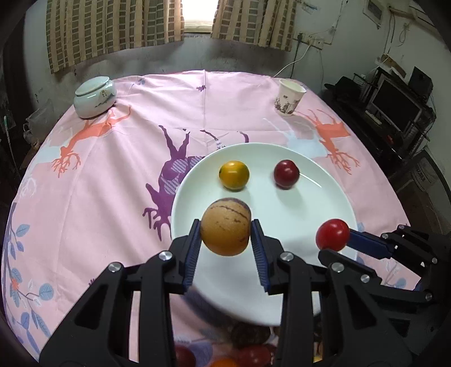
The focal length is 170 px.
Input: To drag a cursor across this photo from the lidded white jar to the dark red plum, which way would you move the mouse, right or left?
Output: Right
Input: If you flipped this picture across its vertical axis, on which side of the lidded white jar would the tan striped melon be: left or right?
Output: Left
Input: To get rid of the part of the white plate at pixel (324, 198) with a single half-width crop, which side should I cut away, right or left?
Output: Right
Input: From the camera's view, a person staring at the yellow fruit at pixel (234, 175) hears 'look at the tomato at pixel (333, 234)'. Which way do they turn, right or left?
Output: Right
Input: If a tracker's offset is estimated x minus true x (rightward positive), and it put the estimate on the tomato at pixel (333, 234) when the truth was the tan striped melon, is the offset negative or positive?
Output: Positive
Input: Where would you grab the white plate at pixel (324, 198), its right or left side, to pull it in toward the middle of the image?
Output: Left
